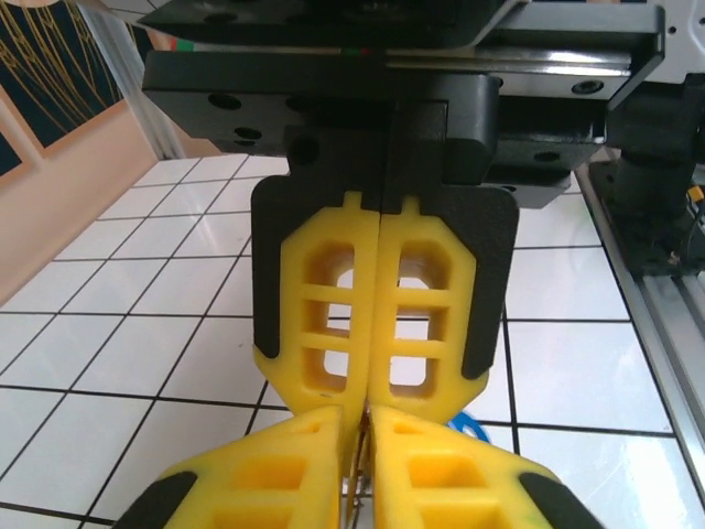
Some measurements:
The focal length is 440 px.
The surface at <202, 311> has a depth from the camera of 0.466m.
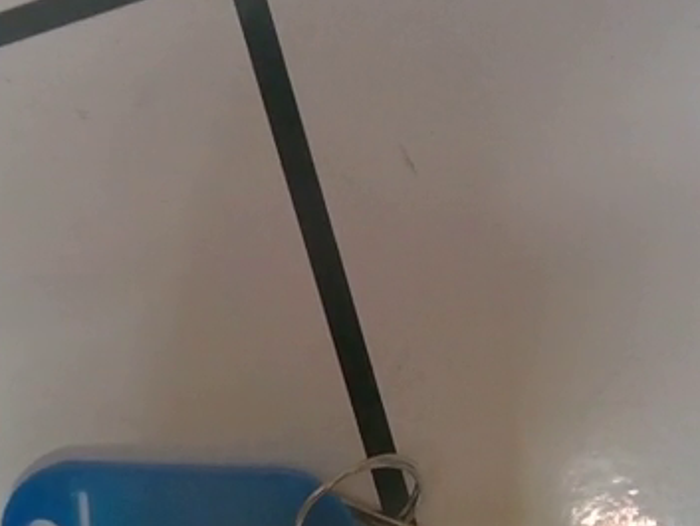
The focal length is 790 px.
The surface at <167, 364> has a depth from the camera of 0.102m.
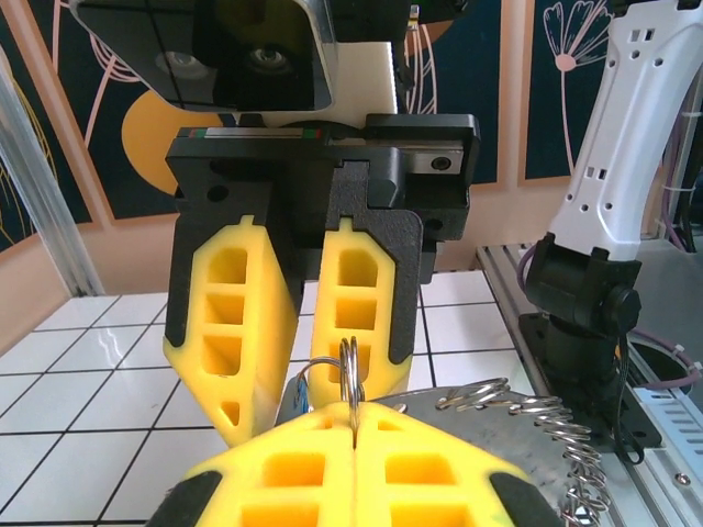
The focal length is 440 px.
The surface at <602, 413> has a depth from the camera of 0.389m.
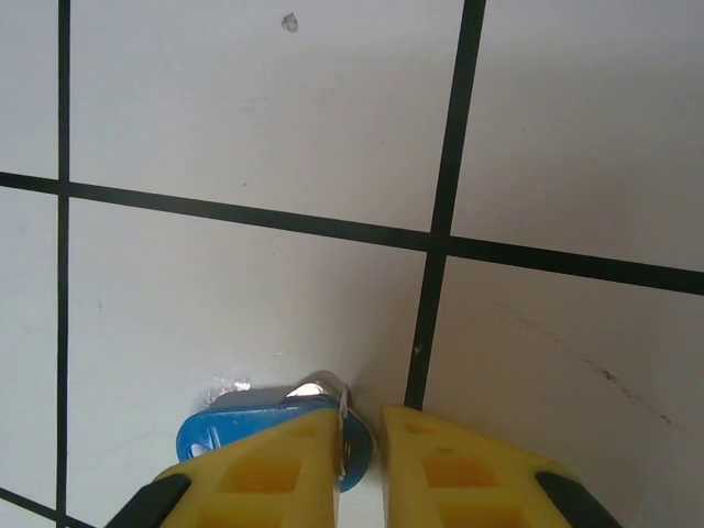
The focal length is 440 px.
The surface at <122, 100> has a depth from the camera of 0.106m.
